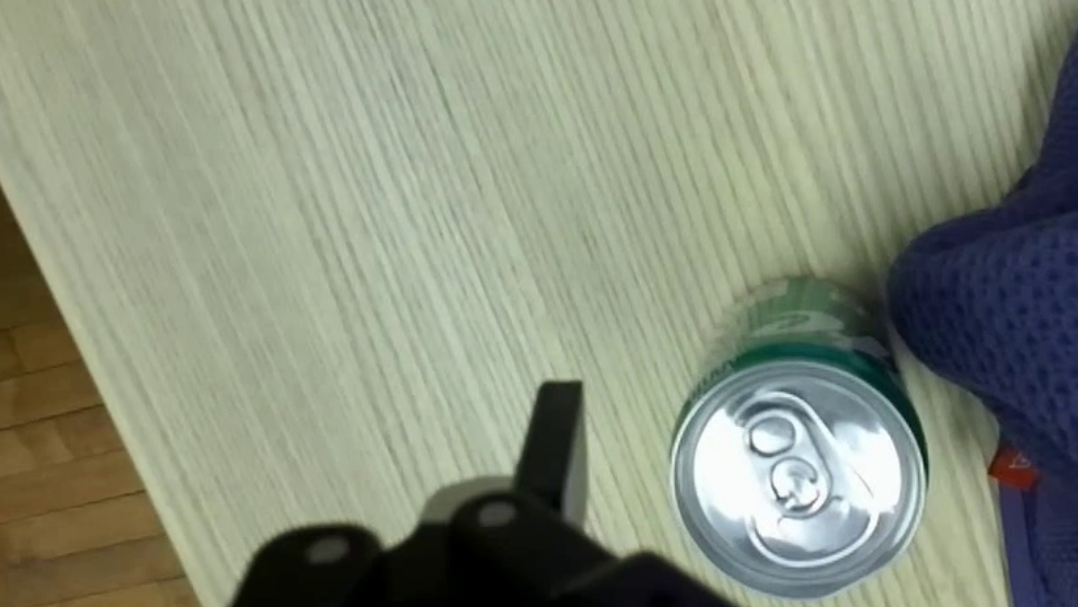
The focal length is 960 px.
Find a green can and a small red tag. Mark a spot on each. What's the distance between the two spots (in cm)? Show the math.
Green can: pixel (797, 439), depth ~ 20.2 cm
Small red tag: pixel (1014, 472), depth ~ 28.1 cm
Offset across the image ~ 7.7 cm
Depth offset = 28.1 - 20.2 = 7.9 cm
Total distance = sqrt(offset across the image**2 + depth offset**2) = sqrt(7.7**2 + 7.9**2) = 11.0 cm
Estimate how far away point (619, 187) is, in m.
0.301
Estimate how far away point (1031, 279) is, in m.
0.226
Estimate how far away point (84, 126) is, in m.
0.321
